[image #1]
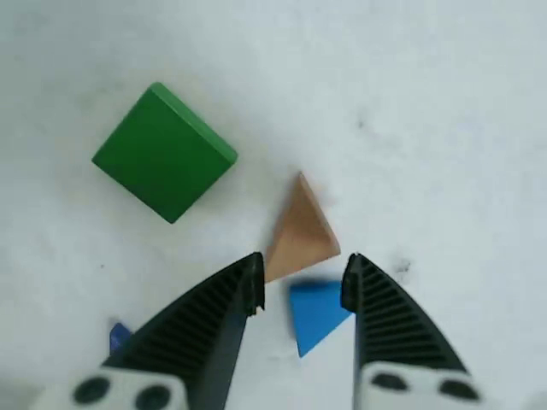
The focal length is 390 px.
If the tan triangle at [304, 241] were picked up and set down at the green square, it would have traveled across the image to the left.
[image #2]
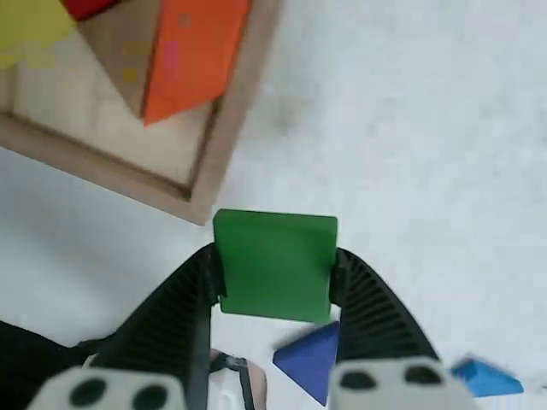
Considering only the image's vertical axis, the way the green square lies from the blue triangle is up.
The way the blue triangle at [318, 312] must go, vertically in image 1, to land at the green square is up.
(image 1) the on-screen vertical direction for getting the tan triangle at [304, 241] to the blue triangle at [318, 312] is down
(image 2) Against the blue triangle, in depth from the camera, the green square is closer.
